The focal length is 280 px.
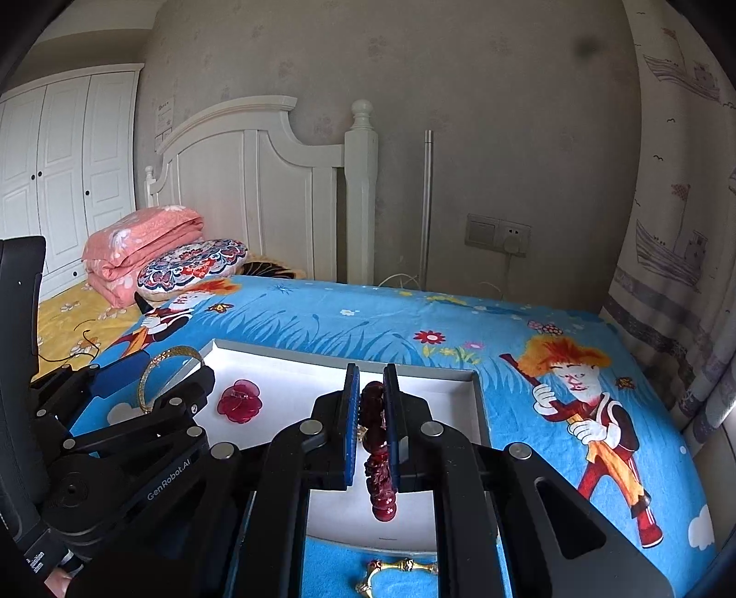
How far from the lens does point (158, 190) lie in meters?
1.24

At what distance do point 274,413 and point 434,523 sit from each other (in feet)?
0.56

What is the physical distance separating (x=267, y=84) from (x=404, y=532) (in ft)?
4.05

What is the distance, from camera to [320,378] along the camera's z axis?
28.2cm

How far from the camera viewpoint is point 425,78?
1.937 ft

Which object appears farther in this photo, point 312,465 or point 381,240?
point 381,240

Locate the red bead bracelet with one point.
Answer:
[380, 453]

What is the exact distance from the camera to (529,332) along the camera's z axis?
1.232ft

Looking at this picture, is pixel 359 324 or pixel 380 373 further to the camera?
pixel 359 324

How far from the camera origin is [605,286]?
0.60 meters

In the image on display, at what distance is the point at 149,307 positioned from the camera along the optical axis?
0.63 m

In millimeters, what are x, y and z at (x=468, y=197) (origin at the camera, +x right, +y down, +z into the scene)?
(261, -285, 690)

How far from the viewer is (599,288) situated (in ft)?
1.99

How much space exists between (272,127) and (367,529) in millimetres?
1039

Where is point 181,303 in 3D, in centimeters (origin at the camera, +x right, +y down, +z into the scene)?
(-33.6, -0.1, 42.6)

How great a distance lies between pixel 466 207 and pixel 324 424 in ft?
2.44

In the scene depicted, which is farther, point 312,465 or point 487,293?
point 487,293

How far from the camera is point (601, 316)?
43.6 cm
